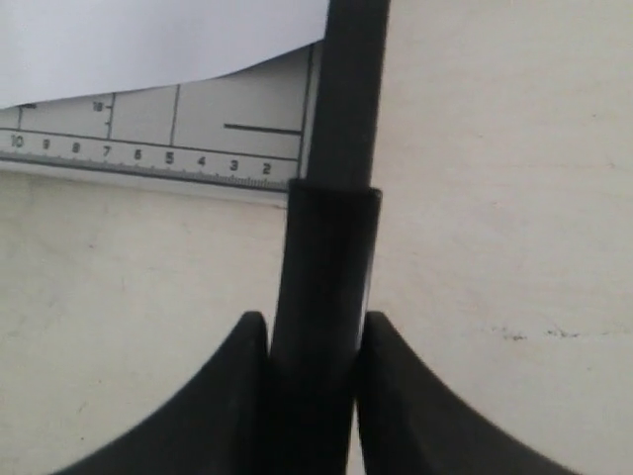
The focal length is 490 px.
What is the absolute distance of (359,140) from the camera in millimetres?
97

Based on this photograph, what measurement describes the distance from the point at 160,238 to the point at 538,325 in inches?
5.45

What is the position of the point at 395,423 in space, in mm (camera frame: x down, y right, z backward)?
(33, 13, -77)

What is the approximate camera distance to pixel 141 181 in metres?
0.152

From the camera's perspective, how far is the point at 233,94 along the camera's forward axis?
146 millimetres

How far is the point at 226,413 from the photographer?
0.075 metres

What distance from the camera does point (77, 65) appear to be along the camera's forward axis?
151 millimetres

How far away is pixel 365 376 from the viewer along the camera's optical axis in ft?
0.333

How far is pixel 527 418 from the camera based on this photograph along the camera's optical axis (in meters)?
0.166

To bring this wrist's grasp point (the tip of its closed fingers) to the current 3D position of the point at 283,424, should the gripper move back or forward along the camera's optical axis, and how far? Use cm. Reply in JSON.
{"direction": "back", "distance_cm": 2.5}

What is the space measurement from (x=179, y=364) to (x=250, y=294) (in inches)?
1.46

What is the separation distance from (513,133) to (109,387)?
0.571 ft

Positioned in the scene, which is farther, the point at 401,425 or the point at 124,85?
the point at 124,85

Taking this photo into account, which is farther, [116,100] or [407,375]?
[116,100]

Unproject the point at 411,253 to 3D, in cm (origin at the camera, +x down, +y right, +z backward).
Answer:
(1.6, 3.6, -17.4)

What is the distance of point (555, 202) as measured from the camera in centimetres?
16.9

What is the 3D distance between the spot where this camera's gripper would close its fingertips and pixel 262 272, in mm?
63

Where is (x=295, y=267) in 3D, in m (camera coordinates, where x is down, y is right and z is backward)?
(0.011, -0.003, -0.095)

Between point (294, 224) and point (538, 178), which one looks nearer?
point (294, 224)

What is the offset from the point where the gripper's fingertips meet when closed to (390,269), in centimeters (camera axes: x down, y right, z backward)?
(-1.3, 2.8, -5.4)

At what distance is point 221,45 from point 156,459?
0.384ft

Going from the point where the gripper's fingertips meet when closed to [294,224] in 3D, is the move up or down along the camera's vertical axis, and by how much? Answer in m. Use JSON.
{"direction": "up", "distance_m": 0.032}

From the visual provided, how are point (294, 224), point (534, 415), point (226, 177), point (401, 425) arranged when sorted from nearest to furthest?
1. point (401, 425)
2. point (294, 224)
3. point (226, 177)
4. point (534, 415)

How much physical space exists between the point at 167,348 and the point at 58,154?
0.079m

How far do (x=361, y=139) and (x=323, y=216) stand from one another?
1.7cm

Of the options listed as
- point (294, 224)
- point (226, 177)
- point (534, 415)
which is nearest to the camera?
point (294, 224)

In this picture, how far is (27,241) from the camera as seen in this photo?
192 mm
